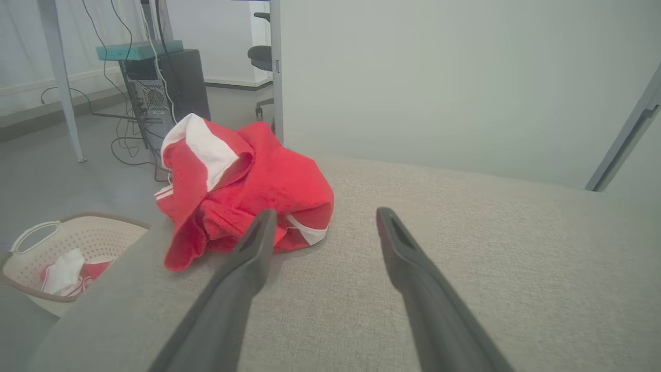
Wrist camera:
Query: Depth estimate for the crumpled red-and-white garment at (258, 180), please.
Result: The camera is 9.0 in from the crumpled red-and-white garment at (258, 180).
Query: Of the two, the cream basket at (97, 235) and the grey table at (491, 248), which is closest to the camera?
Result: The grey table, by the look of it.
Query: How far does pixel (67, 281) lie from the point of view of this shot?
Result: It's about 22.0 in away.
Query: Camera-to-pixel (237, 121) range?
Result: Estimated at 76.0 in.
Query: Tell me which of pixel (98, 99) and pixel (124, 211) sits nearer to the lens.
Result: Closer: pixel (124, 211)
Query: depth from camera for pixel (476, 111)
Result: 27.8 in.
